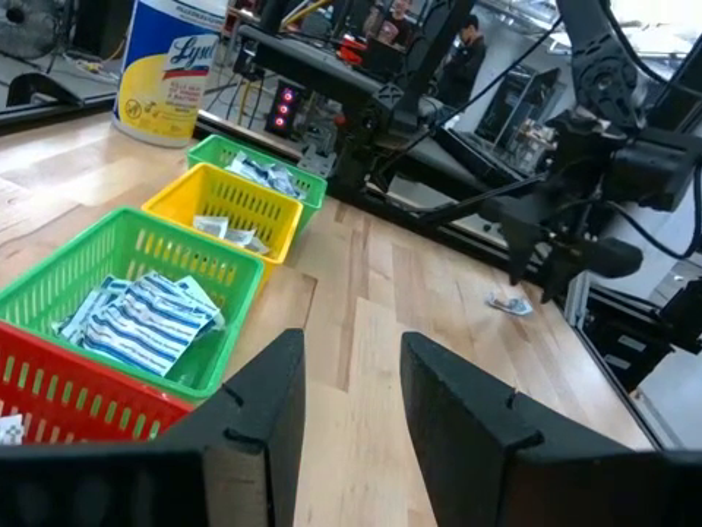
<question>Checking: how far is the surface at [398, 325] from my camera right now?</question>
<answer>Approximately 490 mm.</answer>
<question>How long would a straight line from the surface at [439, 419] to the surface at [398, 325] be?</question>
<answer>Looks like 410 mm.</answer>
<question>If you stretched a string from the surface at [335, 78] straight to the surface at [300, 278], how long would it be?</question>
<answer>~576 mm</answer>
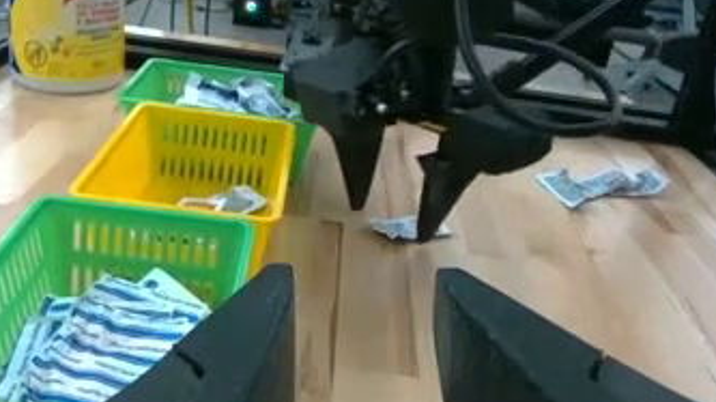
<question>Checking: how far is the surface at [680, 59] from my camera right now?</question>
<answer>Approximately 772 mm.</answer>
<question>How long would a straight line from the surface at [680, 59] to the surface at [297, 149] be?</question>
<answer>Looks like 474 mm.</answer>
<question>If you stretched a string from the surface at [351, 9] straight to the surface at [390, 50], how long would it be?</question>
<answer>~37 mm</answer>
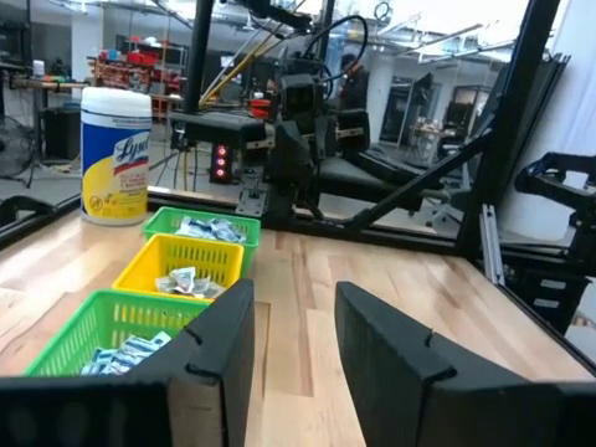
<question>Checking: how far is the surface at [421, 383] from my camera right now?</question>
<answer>Approximately 62 mm.</answer>
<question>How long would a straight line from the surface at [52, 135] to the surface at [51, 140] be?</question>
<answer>Looks like 43 mm.</answer>
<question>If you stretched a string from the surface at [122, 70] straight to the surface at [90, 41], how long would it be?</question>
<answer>~558 mm</answer>
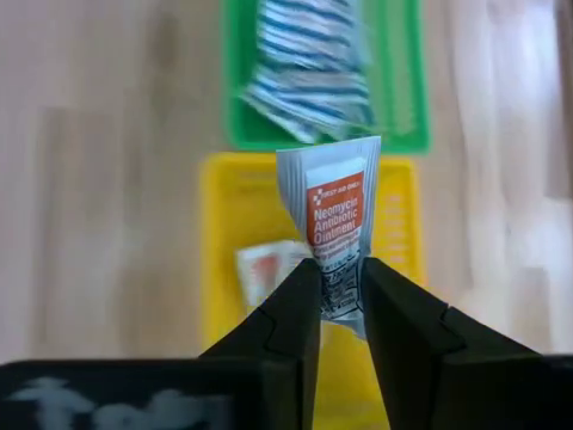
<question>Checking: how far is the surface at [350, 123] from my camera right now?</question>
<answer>Approximately 239 mm.</answer>
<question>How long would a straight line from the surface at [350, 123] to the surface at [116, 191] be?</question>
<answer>Looks like 142 mm.</answer>
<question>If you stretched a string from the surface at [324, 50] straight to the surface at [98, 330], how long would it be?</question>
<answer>~205 mm</answer>
